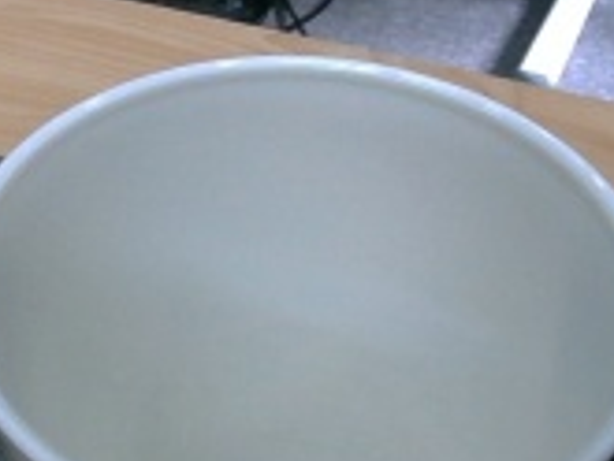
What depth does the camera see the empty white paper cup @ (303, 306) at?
12.3 cm
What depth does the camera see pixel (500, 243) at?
9.8 cm
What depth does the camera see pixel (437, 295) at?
10.9 cm
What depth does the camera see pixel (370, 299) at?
11.8 cm
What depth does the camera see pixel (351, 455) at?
14.0 cm
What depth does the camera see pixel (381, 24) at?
171.0 cm
